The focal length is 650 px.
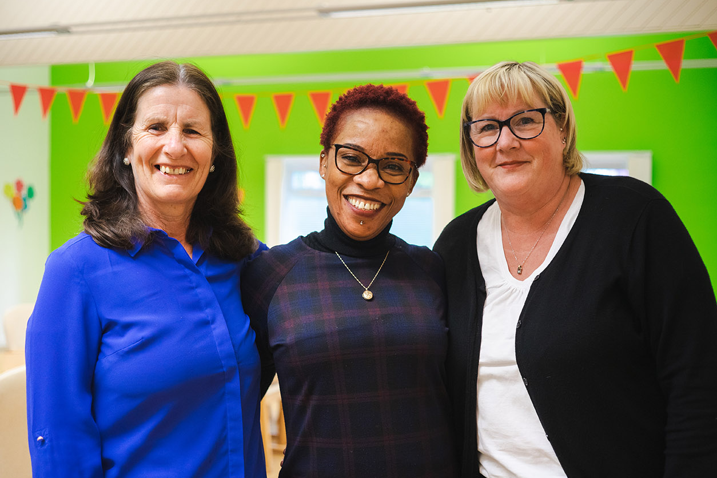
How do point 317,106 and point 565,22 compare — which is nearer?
point 565,22

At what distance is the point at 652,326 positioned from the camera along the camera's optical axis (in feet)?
4.44

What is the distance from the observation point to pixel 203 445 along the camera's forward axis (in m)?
1.38

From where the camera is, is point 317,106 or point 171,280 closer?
point 171,280

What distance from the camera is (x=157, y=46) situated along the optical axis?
564cm

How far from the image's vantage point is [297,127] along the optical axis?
761 centimetres

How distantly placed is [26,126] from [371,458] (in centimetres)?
842

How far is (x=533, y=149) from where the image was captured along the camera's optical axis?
1.53m

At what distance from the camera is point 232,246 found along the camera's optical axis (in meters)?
1.62

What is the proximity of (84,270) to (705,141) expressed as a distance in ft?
21.5

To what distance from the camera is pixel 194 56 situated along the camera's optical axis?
5506 millimetres

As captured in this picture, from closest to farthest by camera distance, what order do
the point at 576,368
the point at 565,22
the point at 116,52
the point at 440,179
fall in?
the point at 576,368
the point at 565,22
the point at 116,52
the point at 440,179

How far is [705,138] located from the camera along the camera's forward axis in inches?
254

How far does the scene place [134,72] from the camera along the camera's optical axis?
23.6 feet

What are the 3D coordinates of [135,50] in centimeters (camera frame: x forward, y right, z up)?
(571, -196, 166)

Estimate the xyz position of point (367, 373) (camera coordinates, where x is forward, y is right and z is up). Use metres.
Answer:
(1.46, 0.02, -0.30)

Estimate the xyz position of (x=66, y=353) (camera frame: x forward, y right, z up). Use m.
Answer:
(1.28, -0.58, -0.23)

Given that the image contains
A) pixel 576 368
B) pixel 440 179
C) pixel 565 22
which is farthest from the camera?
pixel 440 179

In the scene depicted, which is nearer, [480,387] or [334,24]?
[480,387]

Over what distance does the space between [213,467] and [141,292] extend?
1.33 ft

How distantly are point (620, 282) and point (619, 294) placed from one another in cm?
3

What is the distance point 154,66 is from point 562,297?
1.06 m

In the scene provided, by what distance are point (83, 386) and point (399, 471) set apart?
0.69 metres
